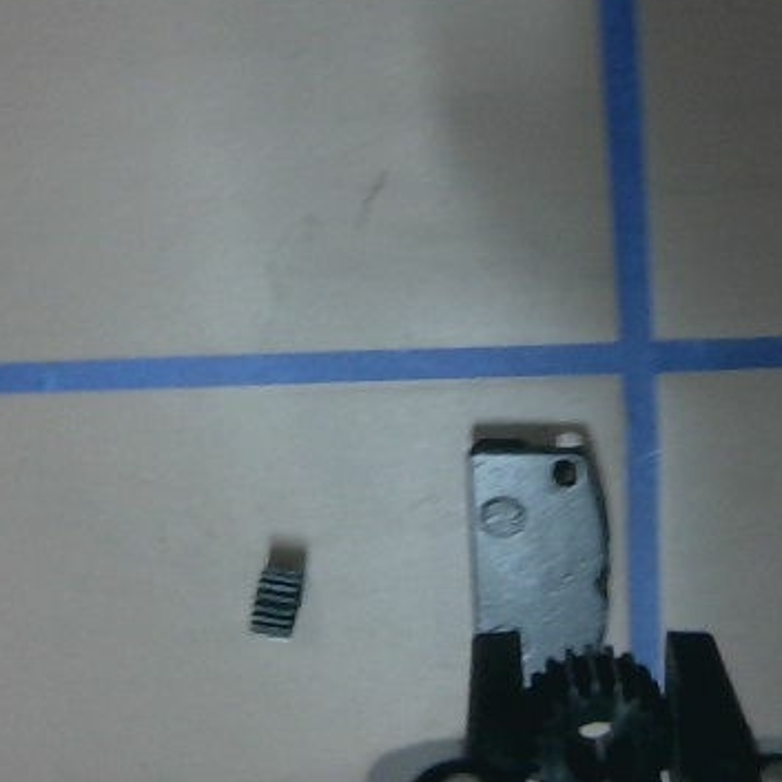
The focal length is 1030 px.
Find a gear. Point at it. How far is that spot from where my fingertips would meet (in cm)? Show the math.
Where the fingertips would meet: at (593, 695), depth ~ 16.0 cm
Gear: at (599, 705), depth ~ 14.3 cm
Forward = object depth - fingertip depth = 14.3 - 16.0 = -1.7 cm
Right of the fingertips ~ 0.0 cm
Down from the fingertips ~ -0.5 cm
Straight-line distance = sqrt(forward**2 + right**2 + down**2) = sqrt((-1.7)**2 + 0.0**2 + (-0.5)**2) = 1.8 cm
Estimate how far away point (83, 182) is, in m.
0.278
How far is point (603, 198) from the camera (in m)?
0.280
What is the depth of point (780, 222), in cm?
28.2
